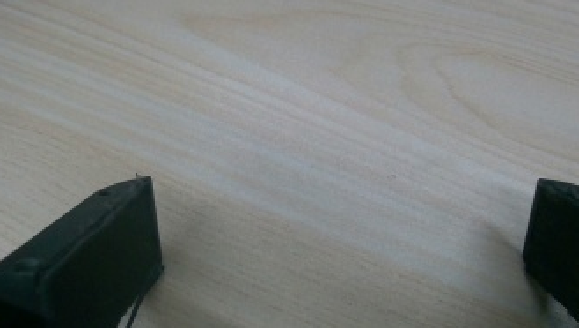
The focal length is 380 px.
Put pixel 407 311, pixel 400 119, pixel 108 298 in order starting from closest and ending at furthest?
1. pixel 108 298
2. pixel 407 311
3. pixel 400 119

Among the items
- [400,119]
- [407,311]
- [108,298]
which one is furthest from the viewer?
[400,119]

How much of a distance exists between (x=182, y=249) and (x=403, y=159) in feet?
0.22

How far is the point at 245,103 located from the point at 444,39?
0.07 m

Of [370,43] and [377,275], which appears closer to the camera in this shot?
[377,275]

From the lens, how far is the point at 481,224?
0.329 ft

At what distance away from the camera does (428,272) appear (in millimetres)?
95

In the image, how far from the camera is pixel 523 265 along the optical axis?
9.5cm

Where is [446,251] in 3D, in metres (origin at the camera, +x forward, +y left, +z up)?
(0.098, -0.041, -0.023)

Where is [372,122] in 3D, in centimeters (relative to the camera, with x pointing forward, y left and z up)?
(11.6, -2.5, 1.3)

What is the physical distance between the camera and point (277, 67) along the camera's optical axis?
12.8 cm

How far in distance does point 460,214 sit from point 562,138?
4.3cm

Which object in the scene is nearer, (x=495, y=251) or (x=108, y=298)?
(x=108, y=298)

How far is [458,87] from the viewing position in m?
0.12

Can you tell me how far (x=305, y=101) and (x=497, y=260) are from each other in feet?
0.23

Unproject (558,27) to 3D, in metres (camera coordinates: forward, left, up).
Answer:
(0.132, -0.097, 0.049)

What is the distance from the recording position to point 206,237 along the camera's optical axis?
0.10m

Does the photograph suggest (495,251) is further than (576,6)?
No

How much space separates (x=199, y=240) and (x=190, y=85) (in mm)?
52

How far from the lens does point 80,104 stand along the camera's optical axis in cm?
12.4

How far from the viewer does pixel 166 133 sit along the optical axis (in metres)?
0.12

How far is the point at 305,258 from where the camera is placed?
9.9 cm

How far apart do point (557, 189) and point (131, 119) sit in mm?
115
